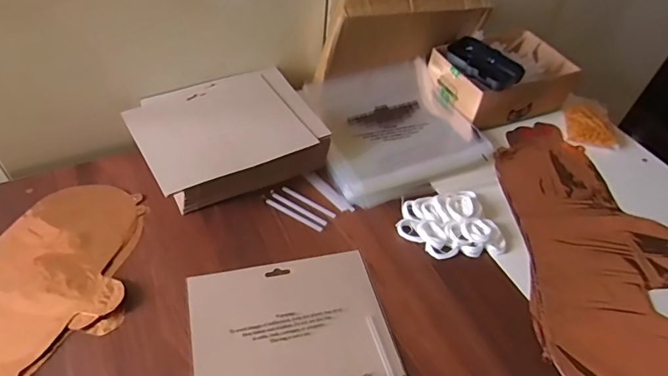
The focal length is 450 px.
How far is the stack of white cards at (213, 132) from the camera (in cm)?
58.4
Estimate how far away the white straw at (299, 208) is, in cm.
55.6
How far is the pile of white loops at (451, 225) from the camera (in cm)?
54.0
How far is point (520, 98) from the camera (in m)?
0.650
